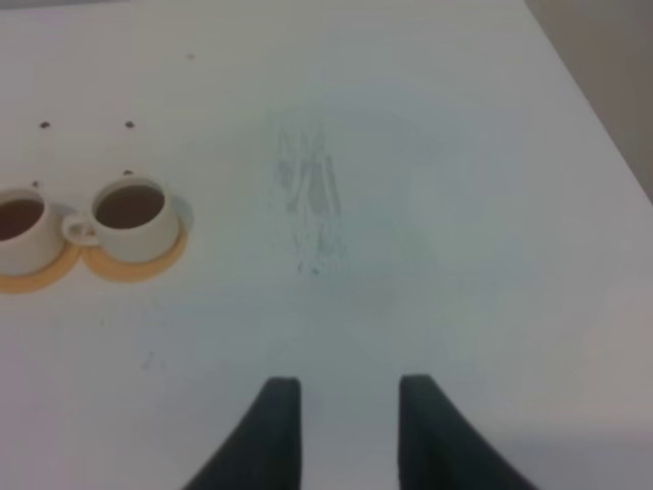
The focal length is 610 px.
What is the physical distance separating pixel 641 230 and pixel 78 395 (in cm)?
37.8

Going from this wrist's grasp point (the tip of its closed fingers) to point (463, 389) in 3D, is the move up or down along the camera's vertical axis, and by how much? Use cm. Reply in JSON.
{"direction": "down", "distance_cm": 4.9}

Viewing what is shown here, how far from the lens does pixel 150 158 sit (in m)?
0.480

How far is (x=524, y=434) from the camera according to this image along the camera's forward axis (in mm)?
334

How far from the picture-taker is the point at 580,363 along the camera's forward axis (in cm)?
36.1

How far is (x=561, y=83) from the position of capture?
1.760 ft

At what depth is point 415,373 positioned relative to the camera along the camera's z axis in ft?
1.174

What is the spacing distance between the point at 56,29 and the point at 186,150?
0.235 metres

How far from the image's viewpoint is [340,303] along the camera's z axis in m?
0.390

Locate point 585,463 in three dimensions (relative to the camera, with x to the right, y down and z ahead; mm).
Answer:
(136, 112, 323)

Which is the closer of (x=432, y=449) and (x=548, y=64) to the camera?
(x=432, y=449)

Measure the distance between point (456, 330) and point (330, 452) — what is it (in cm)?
10.9

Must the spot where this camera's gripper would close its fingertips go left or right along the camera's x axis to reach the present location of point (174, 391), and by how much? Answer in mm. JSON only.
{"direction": "left", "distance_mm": 90}

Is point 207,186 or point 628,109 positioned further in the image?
point 628,109

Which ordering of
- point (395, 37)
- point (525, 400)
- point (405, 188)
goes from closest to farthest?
point (525, 400) < point (405, 188) < point (395, 37)

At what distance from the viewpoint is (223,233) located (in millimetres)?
429

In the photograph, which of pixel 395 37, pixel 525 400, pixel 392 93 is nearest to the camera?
pixel 525 400

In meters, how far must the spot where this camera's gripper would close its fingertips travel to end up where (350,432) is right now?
0.226

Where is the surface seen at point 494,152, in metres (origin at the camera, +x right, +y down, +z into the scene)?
(0.132, -0.075, 0.480)

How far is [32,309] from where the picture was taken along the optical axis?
39.0 centimetres

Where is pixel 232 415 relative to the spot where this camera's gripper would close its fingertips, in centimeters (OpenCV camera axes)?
(-5.6, 6.2, 22.2)

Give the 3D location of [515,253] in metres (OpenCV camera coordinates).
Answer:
(0.129, 0.003, 0.415)

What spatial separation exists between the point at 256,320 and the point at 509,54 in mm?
356

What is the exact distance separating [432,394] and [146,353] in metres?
0.292

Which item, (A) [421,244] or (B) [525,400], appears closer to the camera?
(B) [525,400]

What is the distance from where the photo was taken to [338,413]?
34.2 centimetres

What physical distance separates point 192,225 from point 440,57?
284mm
